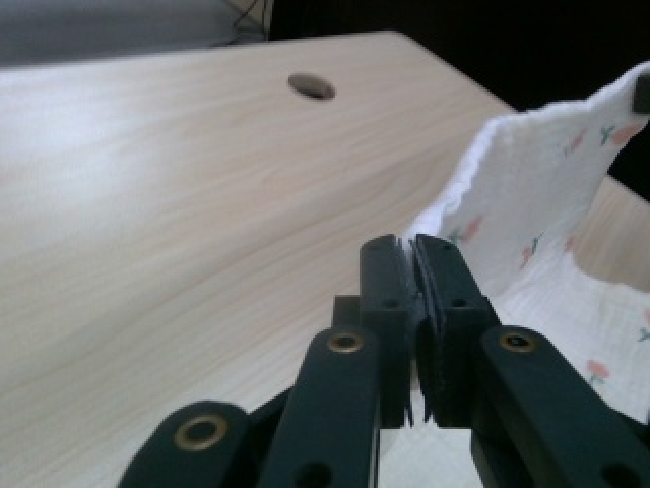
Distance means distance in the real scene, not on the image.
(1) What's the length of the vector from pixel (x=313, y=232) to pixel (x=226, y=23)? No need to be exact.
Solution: about 180 centimetres
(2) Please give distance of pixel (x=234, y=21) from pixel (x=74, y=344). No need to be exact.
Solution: about 191 centimetres
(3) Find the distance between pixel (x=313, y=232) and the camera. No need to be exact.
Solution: about 30 centimetres
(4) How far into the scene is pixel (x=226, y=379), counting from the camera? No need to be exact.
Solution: about 22 centimetres
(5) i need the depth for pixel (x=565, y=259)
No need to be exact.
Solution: about 35 centimetres
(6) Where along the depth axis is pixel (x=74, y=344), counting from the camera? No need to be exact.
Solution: about 21 centimetres
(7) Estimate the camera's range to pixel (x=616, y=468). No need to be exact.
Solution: about 4 centimetres
